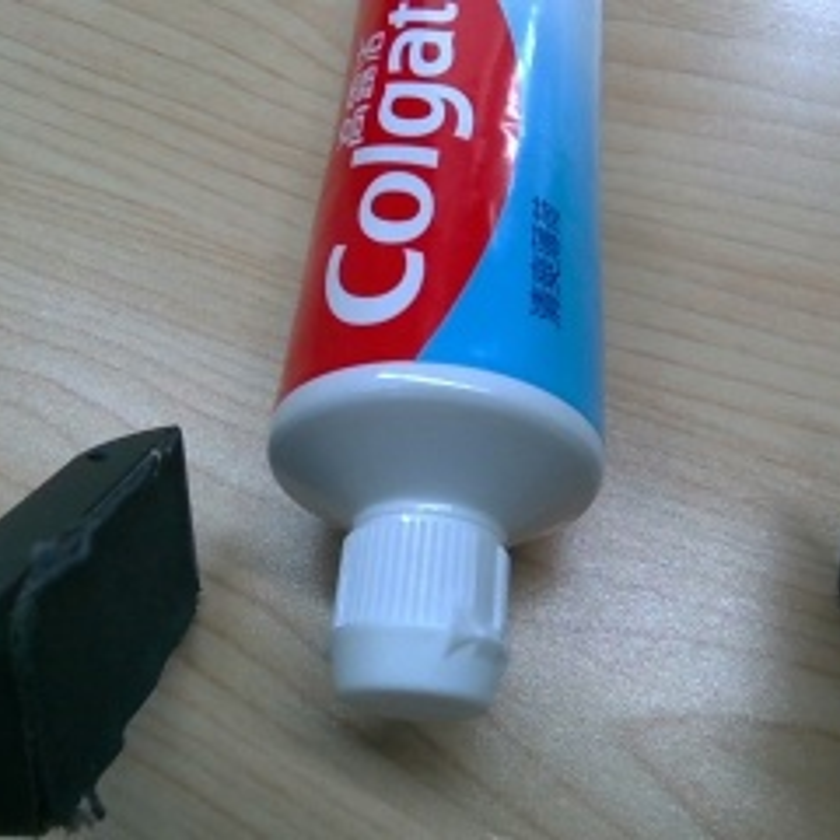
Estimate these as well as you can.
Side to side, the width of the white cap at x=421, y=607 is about 1.7 cm.
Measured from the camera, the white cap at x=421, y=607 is 7.2 cm away.
